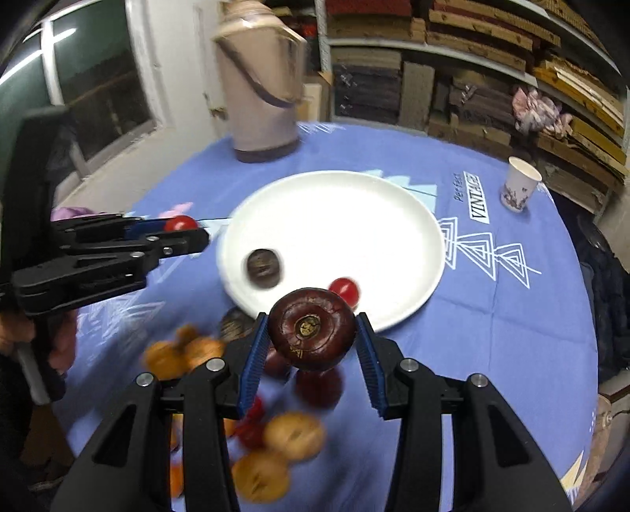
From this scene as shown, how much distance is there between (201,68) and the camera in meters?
1.028

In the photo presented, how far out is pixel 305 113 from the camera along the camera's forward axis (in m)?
1.229

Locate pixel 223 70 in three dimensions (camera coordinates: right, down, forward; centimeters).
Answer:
(-17.3, -37.3, 34.5)

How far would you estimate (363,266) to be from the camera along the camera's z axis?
270 mm

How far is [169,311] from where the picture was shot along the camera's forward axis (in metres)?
0.253

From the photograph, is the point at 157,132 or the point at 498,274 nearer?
the point at 498,274

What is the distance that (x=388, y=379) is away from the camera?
72mm

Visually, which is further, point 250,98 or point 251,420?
point 250,98

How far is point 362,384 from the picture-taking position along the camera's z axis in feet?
0.621

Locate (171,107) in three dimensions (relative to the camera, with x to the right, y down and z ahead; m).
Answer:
(-0.817, -0.893, 1.035)

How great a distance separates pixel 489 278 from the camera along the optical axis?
0.796 feet

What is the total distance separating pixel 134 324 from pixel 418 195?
18.15 inches

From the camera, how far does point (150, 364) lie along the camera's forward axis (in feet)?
0.578

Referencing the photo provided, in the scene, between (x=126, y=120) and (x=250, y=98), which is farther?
(x=126, y=120)

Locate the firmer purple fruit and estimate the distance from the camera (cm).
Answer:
[312, 329], 11.0 cm

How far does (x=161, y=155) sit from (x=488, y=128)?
5.959 feet

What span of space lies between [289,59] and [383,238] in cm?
40.1

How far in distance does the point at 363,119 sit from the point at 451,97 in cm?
54.7
